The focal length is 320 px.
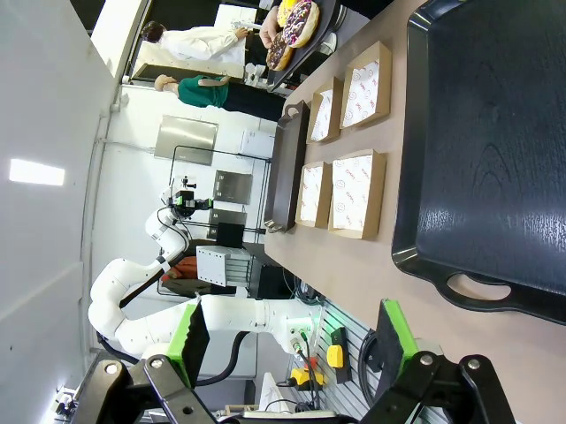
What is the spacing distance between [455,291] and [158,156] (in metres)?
4.402

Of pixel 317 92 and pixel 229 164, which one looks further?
pixel 229 164

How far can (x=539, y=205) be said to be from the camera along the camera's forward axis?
22.8cm

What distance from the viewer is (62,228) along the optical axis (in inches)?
114.51

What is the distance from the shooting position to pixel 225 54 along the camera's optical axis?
2.164m

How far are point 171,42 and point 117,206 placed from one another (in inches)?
106.65

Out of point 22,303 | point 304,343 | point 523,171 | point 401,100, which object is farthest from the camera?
point 22,303

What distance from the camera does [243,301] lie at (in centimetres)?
99.5

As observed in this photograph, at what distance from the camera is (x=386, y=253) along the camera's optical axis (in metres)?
0.472

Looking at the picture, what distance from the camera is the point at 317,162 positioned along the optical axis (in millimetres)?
785

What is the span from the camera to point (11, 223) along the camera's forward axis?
1.835m

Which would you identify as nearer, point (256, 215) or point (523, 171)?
point (523, 171)

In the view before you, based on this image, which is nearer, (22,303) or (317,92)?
(317,92)

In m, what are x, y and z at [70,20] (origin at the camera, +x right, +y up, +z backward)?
(-1.877, 1.746, -1.966)

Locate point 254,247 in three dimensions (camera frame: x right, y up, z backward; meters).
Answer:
(-0.214, -0.204, -2.283)

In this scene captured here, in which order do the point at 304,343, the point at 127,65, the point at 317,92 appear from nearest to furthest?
1. the point at 317,92
2. the point at 304,343
3. the point at 127,65

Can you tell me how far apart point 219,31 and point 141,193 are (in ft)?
9.048

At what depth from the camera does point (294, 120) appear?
99.8 cm

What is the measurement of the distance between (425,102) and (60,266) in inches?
147.50

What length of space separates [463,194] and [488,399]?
0.996ft

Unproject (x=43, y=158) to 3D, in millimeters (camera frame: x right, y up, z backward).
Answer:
(-2148, 544, -2264)

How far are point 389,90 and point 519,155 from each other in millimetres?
294

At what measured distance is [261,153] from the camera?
175.69 inches
